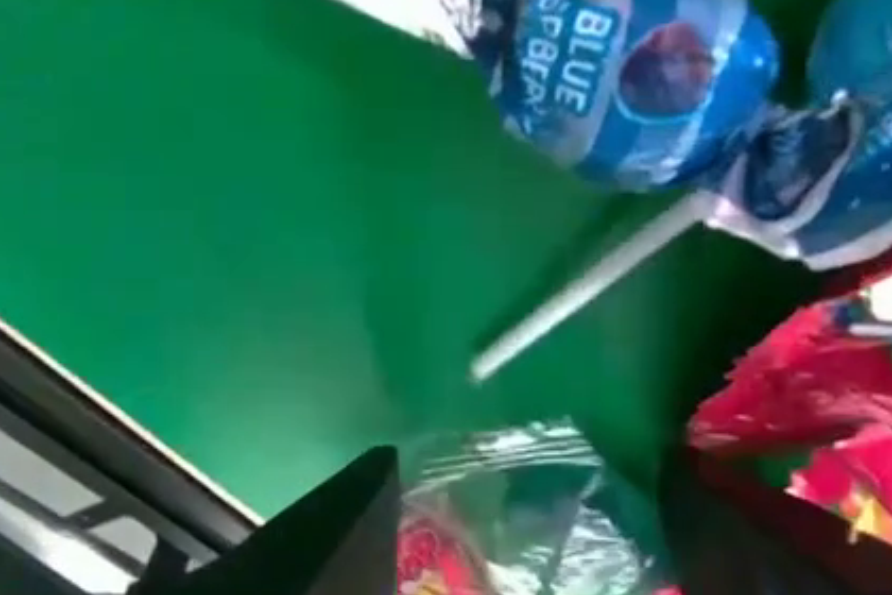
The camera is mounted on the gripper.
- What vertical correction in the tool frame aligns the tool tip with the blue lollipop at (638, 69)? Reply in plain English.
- On the wrist cam picture, the blue lollipop at (638, 69) is away from where the fingers aim, vertically, by 58 millimeters up.
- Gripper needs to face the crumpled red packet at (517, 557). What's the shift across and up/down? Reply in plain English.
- For a straight-on approach to the crumpled red packet at (517, 557), shift the end effector 4 millimeters left and 14 millimeters down.
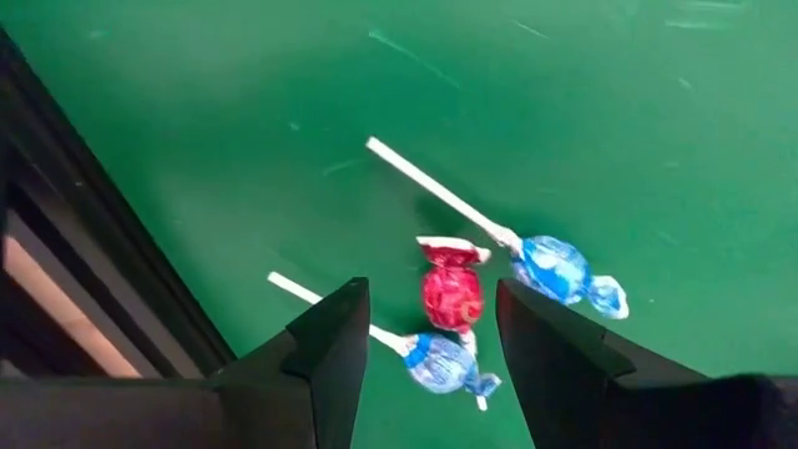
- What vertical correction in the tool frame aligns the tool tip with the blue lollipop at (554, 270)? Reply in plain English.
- On the wrist cam picture, the blue lollipop at (554, 270) is away from where the fingers aim, vertically, by 4 millimeters up.
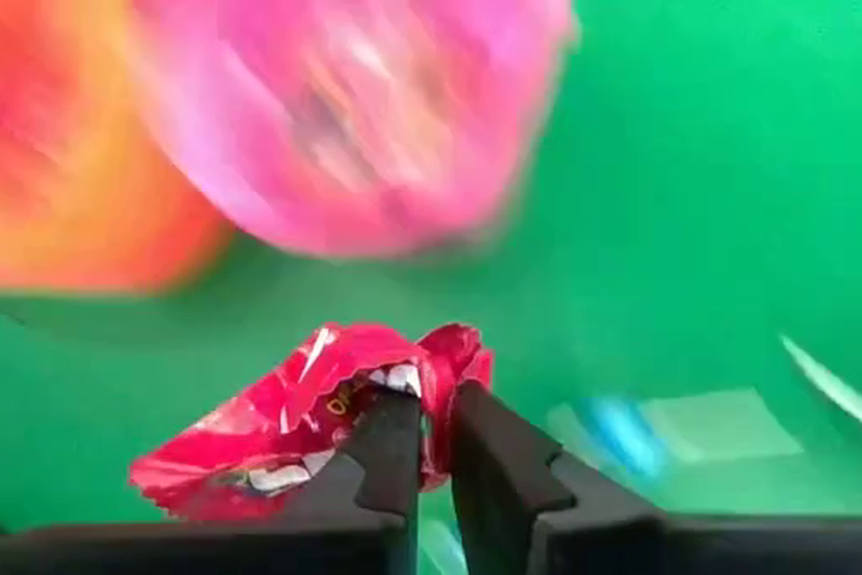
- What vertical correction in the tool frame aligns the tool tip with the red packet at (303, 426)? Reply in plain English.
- On the wrist cam picture, the red packet at (303, 426) is away from where the fingers aim, vertically, by 1 millimeter down.
